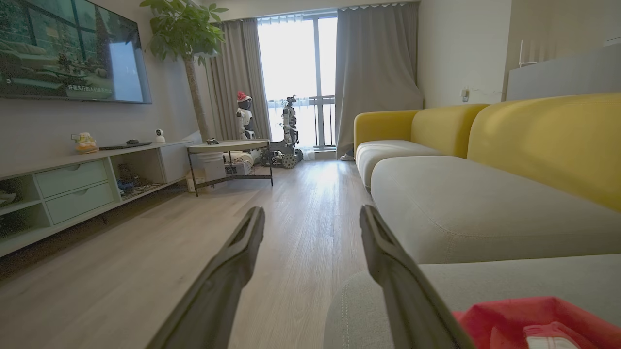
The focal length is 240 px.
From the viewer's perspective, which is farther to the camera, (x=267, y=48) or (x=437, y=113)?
(x=267, y=48)

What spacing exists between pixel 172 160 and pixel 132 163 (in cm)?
32.7

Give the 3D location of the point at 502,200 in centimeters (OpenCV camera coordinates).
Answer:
(57.9, 7.8, 71.6)

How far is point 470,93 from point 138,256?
266.7cm

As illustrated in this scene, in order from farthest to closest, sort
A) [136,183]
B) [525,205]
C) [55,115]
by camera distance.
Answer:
[136,183], [55,115], [525,205]

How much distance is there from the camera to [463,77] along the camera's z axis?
2180 mm

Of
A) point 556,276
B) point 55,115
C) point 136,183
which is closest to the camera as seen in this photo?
point 556,276

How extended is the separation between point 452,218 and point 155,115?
9.121 ft

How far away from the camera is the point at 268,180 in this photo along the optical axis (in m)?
2.733

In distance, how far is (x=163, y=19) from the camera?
2.413 meters

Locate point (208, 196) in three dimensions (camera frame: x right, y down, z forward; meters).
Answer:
(-0.944, 0.202, 2.255)

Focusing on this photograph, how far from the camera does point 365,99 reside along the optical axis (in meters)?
3.436

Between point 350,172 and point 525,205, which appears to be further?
point 350,172

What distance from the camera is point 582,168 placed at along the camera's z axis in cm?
76.4

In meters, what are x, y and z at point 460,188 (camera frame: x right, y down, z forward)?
(0.535, 0.051, 0.856)

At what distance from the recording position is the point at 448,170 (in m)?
1.110

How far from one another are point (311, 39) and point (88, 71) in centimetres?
290.1

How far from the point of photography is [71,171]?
1363mm

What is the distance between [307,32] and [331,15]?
1.356ft

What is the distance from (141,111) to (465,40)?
3.066 metres

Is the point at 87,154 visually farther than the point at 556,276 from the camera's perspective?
Yes

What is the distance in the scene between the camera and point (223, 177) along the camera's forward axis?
2.440 m

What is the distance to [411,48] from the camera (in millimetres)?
3405
